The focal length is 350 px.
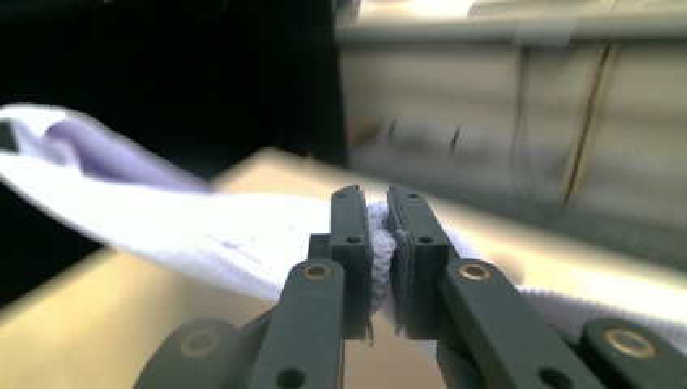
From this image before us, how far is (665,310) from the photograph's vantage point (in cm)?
36.1

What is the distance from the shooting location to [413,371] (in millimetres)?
352

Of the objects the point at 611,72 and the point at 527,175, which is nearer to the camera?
the point at 611,72

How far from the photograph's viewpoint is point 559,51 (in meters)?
1.18

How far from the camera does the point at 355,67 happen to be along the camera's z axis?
1.68 meters

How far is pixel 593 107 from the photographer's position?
120.8 centimetres

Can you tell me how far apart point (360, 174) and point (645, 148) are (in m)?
1.17

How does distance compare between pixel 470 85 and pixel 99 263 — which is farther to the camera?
pixel 470 85

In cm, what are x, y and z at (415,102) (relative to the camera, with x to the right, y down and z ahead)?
(33.0, -41.4, 160.0)

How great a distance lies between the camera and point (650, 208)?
1.32m

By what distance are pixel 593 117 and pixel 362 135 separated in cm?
123.6

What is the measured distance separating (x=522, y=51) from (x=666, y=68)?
407 millimetres

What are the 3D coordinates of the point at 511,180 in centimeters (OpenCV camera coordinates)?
(76.1, -6.0, 158.9)

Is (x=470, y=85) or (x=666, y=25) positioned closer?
(x=666, y=25)

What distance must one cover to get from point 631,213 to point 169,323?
5.188ft

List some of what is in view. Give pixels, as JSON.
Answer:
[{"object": "towel", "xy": [162, 222]}]

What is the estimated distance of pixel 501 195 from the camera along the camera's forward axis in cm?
152.7

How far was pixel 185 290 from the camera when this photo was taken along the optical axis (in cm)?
50.0
